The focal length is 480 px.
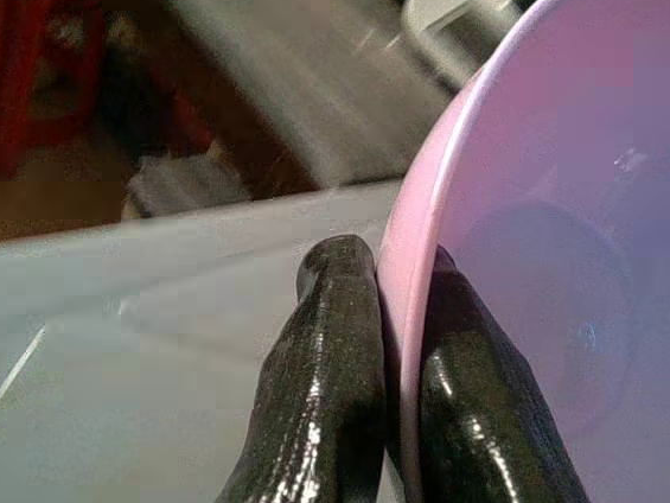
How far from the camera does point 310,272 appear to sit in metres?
0.077

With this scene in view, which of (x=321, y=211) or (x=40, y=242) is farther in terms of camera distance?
(x=321, y=211)

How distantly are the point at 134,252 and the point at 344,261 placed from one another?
0.389ft

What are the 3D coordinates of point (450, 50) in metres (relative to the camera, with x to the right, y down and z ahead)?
(0.148, -0.260, 0.609)

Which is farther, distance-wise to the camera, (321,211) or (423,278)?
(321,211)

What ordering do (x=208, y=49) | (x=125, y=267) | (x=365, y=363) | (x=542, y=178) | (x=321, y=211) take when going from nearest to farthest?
(x=365, y=363)
(x=542, y=178)
(x=125, y=267)
(x=321, y=211)
(x=208, y=49)

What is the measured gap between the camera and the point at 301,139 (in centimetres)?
32.4

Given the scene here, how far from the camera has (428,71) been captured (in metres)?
0.554

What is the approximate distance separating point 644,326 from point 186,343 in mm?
143

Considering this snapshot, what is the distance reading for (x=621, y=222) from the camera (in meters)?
0.140

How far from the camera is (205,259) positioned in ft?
0.613

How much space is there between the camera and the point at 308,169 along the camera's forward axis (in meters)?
0.326

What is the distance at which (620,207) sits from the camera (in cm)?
13.8

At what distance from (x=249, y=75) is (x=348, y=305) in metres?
0.316

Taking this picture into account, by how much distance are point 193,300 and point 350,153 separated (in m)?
0.181

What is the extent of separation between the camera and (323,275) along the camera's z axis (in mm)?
73

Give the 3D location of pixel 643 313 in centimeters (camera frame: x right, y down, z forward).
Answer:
(9.2, 1.9, 14.5)

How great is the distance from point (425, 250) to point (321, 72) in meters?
0.341

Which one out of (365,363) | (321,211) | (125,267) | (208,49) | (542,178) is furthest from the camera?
(208,49)

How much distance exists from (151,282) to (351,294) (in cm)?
11.8

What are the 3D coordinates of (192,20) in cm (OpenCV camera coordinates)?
(-11.3, -18.3, 37.0)

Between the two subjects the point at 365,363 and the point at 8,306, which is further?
the point at 8,306

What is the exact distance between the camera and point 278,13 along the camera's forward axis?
0.397 m
